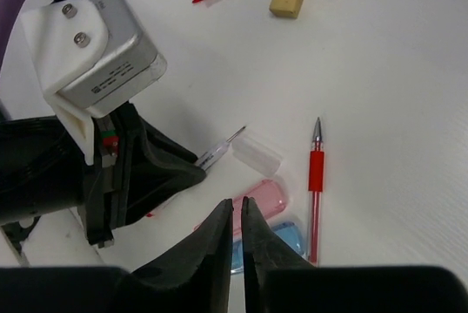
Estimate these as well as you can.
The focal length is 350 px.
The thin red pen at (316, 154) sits 0.25 meters from the camera.
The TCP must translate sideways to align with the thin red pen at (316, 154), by 0.05 meters right.
